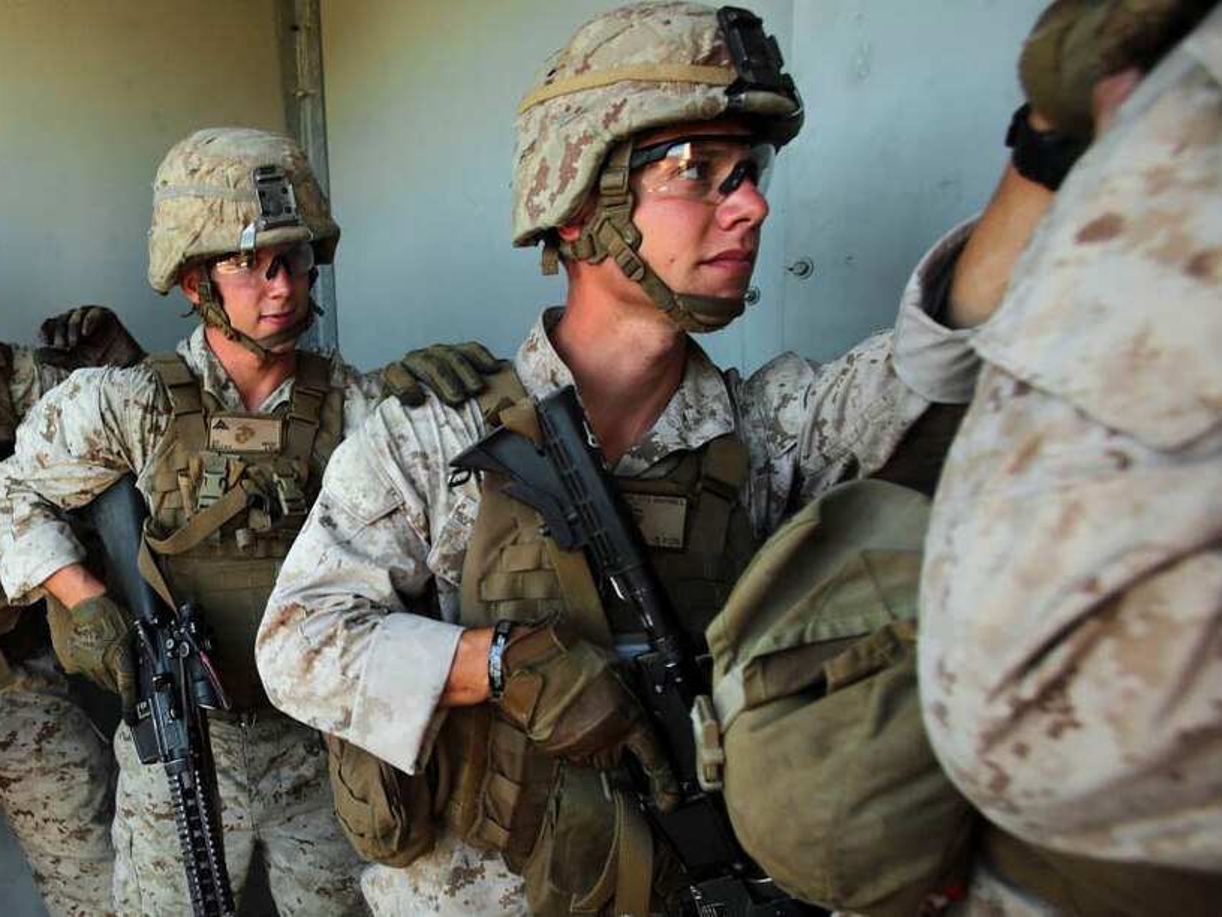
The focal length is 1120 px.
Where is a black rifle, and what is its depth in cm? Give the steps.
Pixel: (171, 700)
Edge pixels: (119, 478), (223, 916)
Apparent size = sqrt((223 - 119)**2 + (916 - 478)**2) = 450 px
Physical size ~ 59.3 cm
Depth = focal length * physical size / apparent size = 1120 * 59.3 / 450 = 147.6 cm
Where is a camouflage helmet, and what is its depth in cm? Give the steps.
Pixel: (234, 201)
Edge pixels: (152, 219), (319, 183)
Apparent size = sqrt((319 - 152)**2 + (219 - 183)**2) = 171 px
Physical size ~ 25.5 cm
Depth = focal length * physical size / apparent size = 1120 * 25.5 / 171 = 167.0 cm
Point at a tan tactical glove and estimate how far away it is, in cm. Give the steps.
Pixel: (578, 704)
Edge pixels: (509, 640), (679, 796)
Apparent size = sqrt((679 - 509)**2 + (796 - 640)**2) = 231 px
Physical size ~ 21.0 cm
Depth = focal length * physical size / apparent size = 1120 * 21.0 / 231 = 101.8 cm
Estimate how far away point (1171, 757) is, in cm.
55.7
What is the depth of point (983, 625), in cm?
59.3
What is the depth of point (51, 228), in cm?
228.7
